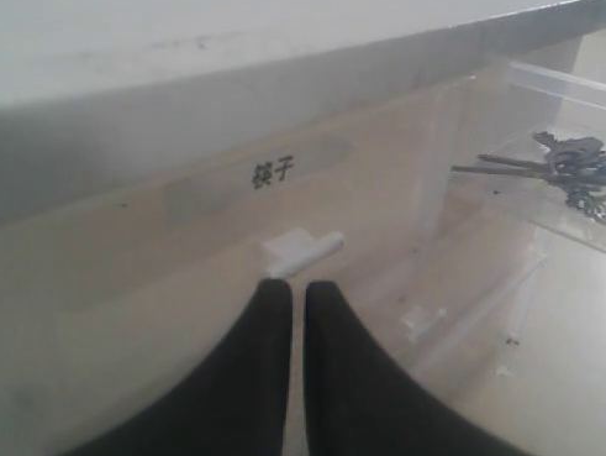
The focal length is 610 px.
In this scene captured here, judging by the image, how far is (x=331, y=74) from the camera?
122 mm

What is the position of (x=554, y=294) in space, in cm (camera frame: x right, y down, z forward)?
(19.5, 5.1, 47.7)

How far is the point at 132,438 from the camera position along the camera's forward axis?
6.4 centimetres

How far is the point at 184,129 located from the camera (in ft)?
0.32

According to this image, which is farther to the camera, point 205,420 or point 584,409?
point 584,409

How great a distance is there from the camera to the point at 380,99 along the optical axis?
139 mm

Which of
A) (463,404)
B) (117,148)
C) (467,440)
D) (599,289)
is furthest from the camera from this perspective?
(599,289)

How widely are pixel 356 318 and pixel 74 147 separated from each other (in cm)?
5.1

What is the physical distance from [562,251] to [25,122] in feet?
1.73

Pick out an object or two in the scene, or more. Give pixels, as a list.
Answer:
- printed label (274, 172)
- small white tab handle (301, 250)

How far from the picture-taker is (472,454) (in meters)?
0.06

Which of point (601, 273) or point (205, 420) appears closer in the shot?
point (205, 420)

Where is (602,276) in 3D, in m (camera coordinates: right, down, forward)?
(0.246, 0.039, 0.505)

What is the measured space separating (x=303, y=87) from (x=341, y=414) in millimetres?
66

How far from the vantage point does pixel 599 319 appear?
17.92 inches

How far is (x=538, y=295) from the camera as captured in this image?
474mm

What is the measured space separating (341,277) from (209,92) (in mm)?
99

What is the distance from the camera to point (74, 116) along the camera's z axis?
0.08 m
